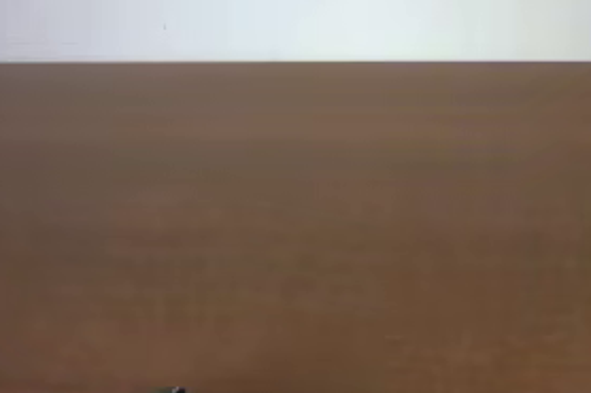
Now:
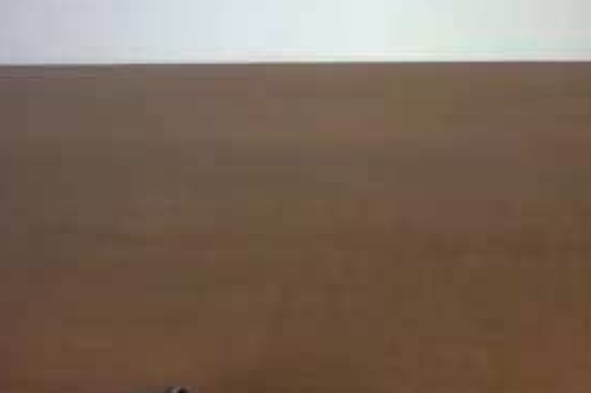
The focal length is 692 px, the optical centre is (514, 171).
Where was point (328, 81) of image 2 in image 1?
[328, 80]
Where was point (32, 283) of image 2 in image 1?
[31, 281]
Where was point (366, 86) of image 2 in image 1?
[366, 85]
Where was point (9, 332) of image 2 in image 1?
[7, 330]
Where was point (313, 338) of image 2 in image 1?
[312, 337]
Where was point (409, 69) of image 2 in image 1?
[409, 68]
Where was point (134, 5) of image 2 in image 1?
[134, 3]
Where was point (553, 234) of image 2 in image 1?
[553, 234]
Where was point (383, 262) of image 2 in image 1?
[383, 261]
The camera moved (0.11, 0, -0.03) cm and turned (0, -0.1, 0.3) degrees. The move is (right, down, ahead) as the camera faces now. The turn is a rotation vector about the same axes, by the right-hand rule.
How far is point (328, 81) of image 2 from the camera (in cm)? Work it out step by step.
In image 1: (328, 80)
Lens distortion: small
Corrected for the turn = (328, 80) rotated by (0, 0.1, -0.3) degrees = (329, 81)
Parallax in x = 329 − 328 = 1 px, too small to triangulate
Estimated depth ≈ 60.4 cm
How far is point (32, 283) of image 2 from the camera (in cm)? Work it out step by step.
In image 1: (31, 281)
Lens distortion: too large to triangulate
Estimated depth ≈ 38.5 cm
